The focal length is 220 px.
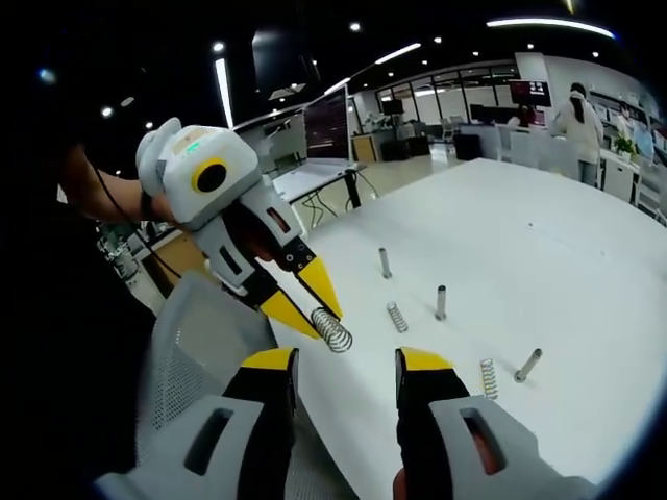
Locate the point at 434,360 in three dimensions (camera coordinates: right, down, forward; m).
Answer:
(0.039, 0.045, 0.080)

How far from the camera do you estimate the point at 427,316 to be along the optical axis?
0.968 feet

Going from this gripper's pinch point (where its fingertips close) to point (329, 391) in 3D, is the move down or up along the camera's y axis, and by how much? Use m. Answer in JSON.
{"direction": "down", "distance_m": 0.109}

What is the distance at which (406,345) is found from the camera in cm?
26.6

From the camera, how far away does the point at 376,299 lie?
1.166 ft

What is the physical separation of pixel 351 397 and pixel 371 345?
80mm

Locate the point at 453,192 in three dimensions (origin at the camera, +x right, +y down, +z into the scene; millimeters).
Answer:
(366, -204, 636)

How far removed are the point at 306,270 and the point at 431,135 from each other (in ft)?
19.121

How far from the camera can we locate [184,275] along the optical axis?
275mm

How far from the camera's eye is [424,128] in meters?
4.585

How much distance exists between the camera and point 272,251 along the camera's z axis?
0.592 feet

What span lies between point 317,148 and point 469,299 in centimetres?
68.7

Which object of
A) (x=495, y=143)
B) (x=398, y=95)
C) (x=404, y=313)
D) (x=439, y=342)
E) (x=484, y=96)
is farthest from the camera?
(x=398, y=95)

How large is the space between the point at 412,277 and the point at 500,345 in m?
0.196

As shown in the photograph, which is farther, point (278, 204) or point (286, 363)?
point (278, 204)

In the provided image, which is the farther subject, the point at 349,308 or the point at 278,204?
the point at 349,308

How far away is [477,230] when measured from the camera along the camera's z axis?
0.428 meters

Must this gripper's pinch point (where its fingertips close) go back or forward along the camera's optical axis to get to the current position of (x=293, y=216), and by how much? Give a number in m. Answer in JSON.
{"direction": "forward", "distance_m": 0.044}

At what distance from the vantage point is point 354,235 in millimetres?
557

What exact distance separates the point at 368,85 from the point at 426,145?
102.30 inches

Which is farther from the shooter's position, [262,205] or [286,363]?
[262,205]

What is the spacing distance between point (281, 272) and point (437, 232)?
371 mm

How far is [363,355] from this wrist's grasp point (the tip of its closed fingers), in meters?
0.167

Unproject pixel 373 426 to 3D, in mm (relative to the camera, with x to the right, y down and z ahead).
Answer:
(35, 188, 186)

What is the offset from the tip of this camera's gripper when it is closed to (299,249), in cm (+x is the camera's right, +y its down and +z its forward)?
(-3.5, -6.6, 3.7)

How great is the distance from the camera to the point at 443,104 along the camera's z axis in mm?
4289

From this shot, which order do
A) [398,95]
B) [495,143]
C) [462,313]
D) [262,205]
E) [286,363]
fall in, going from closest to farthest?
[286,363] < [262,205] < [462,313] < [495,143] < [398,95]
